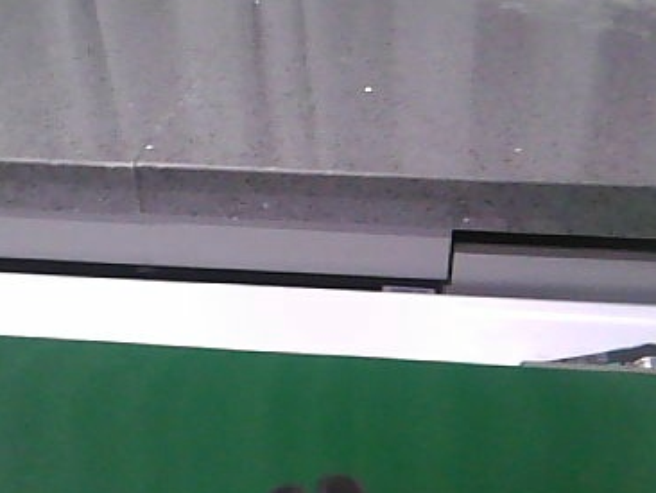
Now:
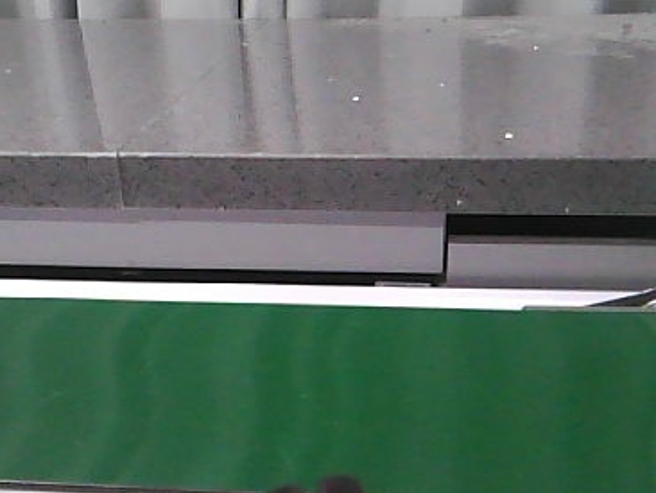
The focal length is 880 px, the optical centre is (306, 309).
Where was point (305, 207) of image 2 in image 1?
[317, 218]
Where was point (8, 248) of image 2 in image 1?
[28, 244]
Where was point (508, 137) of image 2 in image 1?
[516, 151]
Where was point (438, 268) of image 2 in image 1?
[443, 275]
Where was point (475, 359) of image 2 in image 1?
[475, 425]
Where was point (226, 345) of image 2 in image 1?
[244, 401]
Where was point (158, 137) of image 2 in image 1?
[174, 140]
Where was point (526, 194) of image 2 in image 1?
[531, 214]
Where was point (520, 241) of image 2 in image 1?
[524, 251]
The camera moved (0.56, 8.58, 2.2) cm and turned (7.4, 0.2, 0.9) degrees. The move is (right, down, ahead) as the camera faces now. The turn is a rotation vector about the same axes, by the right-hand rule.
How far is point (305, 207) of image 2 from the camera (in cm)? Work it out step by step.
Match in image 1: (317, 218)
Lens distortion: small
Corrected for the turn = (317, 218) rotated by (-7.4, -0.2, -0.9) degrees = (313, 332)
Parallax in y = 332 - 207 = 125 px
Pixels from centre = 332 - 309 = 23 px
Depth = (focal length * move down - pixels from centre * move ahead) / parallax = (880 * 8.58 - 23 * 2.2) / 125 = (7550.4 - 50.6) / 125 = 7499.8 / 125 = 60.0 cm
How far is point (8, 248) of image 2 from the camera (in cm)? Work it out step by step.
Match in image 1: (28, 244)
Lens distortion: small
Corrected for the turn = (28, 244) rotated by (-7.4, -0.2, -0.9) degrees = (25, 362)
Parallax in y = 362 - 248 = 114 px
Pixels from centre = 362 - 309 = 53 px
Depth = (focal length * move down - pixels from centre * move ahead) / parallax = (880 * 8.58 - 53 * 2.2) / 114 = (7550.4 - 116.6) / 114 = 7433.8 / 114 = 65.2 cm
